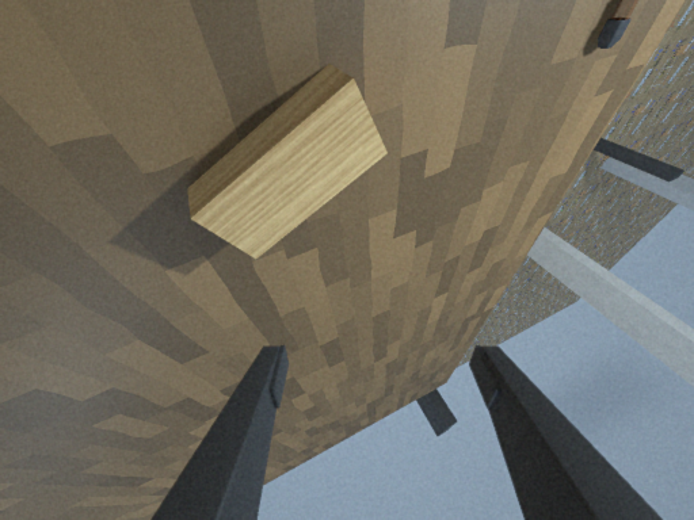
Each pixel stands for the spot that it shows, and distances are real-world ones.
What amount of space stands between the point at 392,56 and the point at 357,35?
0.028m

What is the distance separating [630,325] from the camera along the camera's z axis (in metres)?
1.643

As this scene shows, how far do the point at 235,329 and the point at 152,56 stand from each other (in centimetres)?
23.8

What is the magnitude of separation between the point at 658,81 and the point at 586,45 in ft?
6.418

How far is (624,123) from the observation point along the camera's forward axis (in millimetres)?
1530

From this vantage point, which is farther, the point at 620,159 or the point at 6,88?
the point at 620,159

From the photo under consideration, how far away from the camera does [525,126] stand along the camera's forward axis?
0.878ft

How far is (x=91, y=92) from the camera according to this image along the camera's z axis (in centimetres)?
12.7

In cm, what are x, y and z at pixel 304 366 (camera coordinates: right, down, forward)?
(-6.7, 16.7, 42.7)

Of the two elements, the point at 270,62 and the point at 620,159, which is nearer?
the point at 270,62

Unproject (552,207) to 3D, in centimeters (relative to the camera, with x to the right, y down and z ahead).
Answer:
(31.5, -8.0, 41.7)

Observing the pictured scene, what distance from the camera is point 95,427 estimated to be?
0.304 metres

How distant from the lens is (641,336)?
1.611 m

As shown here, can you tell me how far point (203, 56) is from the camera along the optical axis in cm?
13.5

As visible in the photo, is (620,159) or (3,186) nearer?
(3,186)

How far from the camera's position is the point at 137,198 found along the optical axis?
0.165 meters

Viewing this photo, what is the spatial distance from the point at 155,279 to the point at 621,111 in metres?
2.169
